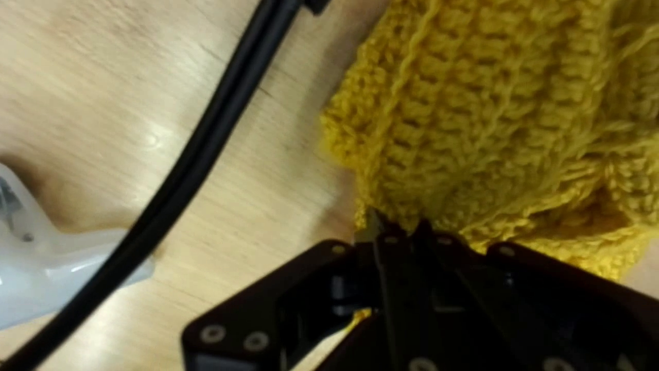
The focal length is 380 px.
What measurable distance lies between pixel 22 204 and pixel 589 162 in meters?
0.228

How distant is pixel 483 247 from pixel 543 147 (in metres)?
0.045

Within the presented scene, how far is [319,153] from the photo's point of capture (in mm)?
169

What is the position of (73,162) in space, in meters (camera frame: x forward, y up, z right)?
(0.157, 0.010, -0.107)

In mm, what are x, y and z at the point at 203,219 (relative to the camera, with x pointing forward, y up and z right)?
(174, -15, -59)

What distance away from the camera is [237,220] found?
177mm

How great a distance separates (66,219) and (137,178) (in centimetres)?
3.8

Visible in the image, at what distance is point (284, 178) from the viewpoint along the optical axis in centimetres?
17.2

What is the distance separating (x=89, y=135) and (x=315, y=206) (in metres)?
0.099

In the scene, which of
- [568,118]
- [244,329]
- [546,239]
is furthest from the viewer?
[546,239]

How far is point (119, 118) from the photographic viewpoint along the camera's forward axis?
15.2cm

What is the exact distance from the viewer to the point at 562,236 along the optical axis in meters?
0.165

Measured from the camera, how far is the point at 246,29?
145 millimetres

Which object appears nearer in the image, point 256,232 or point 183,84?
point 183,84

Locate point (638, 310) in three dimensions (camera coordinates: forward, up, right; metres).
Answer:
(0.094, -0.031, 0.076)

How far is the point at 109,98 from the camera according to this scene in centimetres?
14.9

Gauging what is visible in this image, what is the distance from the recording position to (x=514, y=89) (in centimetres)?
14.1

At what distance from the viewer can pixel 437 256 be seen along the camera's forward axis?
0.394 ft

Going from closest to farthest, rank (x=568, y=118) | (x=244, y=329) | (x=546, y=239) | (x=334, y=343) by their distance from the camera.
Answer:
(x=244, y=329)
(x=568, y=118)
(x=546, y=239)
(x=334, y=343)

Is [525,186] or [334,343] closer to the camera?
[525,186]

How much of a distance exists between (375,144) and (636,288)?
7.86 inches

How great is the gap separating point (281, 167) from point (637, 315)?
0.130 m
